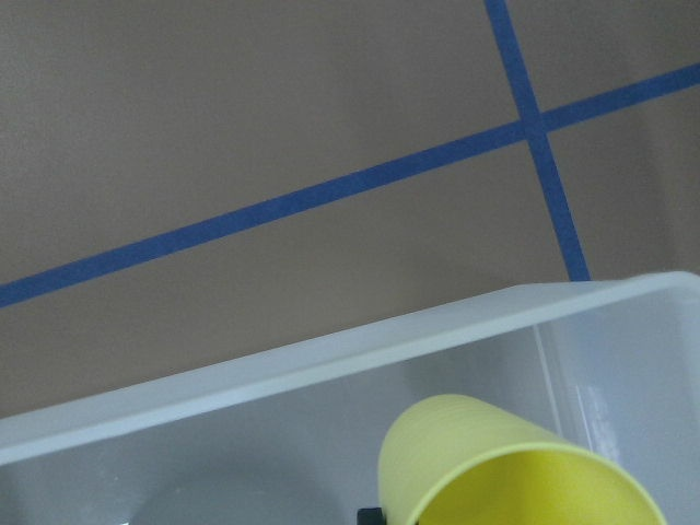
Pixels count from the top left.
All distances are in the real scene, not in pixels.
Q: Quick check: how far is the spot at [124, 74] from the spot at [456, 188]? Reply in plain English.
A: From the spot at [124, 74] to the spot at [456, 188] it is 16.3 centimeters.
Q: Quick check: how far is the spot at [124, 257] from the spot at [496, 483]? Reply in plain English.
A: From the spot at [124, 257] to the spot at [496, 483] it is 19.0 centimeters.
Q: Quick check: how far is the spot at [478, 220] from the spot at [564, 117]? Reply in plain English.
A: From the spot at [478, 220] to the spot at [564, 117] it is 6.6 centimeters.
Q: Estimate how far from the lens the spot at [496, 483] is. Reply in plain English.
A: The camera's distance to the spot at [496, 483] comes out to 20.7 centimeters.
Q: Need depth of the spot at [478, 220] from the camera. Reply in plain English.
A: The camera sees the spot at [478, 220] at a depth of 24.5 centimeters.
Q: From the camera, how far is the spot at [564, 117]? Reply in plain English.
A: In camera coordinates, the spot at [564, 117] has a depth of 24.7 centimeters.
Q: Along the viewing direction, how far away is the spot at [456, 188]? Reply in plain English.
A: The scene depth at the spot at [456, 188] is 24.4 centimeters.
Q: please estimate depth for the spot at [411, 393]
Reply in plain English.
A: The depth of the spot at [411, 393] is 24.4 centimeters.
